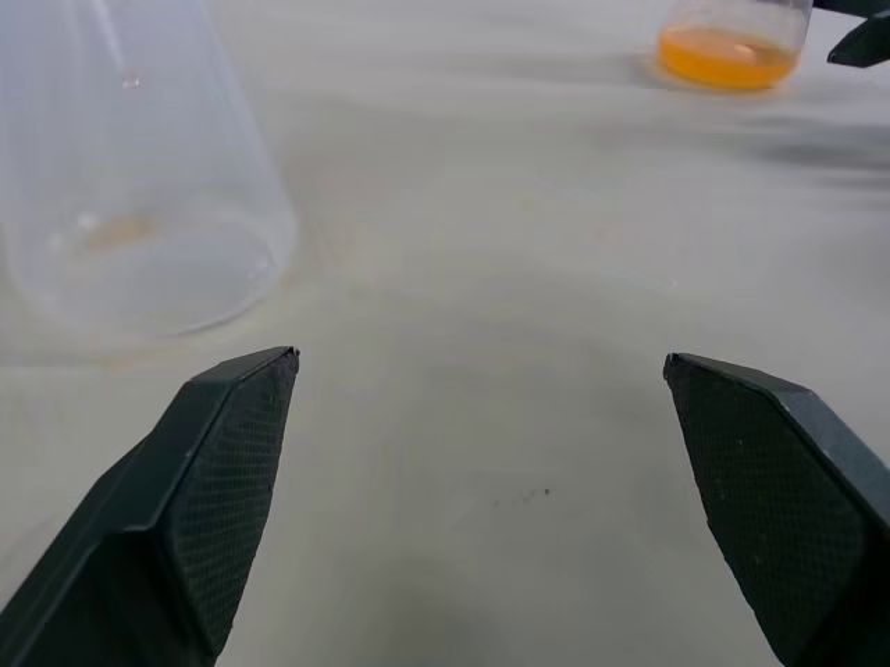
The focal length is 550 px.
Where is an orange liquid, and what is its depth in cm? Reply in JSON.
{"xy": [712, 56], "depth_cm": 32.1}
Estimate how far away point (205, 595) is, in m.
0.063
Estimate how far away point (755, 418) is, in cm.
7.5
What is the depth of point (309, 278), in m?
0.184
